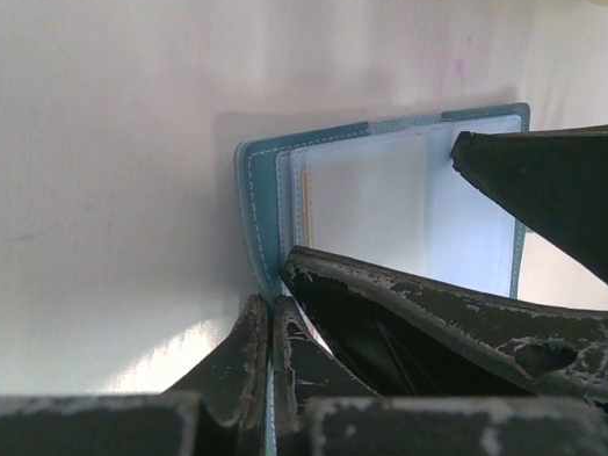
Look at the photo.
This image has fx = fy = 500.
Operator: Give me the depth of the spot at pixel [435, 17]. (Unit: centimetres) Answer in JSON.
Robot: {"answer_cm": 18.6}
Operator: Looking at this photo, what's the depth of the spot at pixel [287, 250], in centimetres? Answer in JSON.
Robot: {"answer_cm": 15.9}
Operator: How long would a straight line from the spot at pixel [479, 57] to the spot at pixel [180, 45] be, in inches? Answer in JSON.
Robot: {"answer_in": 5.2}
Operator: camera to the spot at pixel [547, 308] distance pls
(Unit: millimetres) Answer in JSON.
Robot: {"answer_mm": 94}
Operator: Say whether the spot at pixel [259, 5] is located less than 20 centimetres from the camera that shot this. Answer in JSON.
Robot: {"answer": true}
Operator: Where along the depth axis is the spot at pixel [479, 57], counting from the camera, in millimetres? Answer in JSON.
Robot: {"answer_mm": 207}
